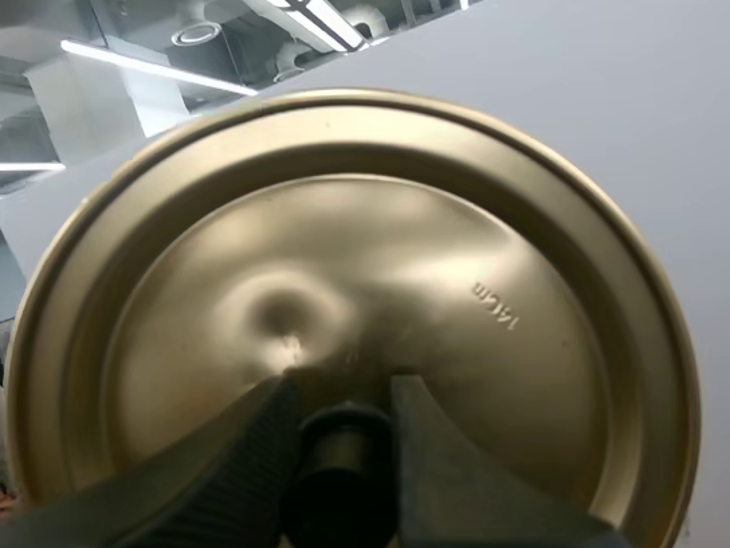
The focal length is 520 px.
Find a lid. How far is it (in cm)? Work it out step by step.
Location: (350, 239)
Edges: (33, 278), (690, 351)
Size in the image = √((690 − 33)² + (351 − 278)²) = 661 px
Actual size ≈ 17.5 cm
Depth = focal length × actual size / size in the image = 520 × 17.5 / 661 = 13.8 cm
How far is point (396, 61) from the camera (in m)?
0.47
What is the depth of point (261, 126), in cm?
13.8
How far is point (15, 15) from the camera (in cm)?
292.3
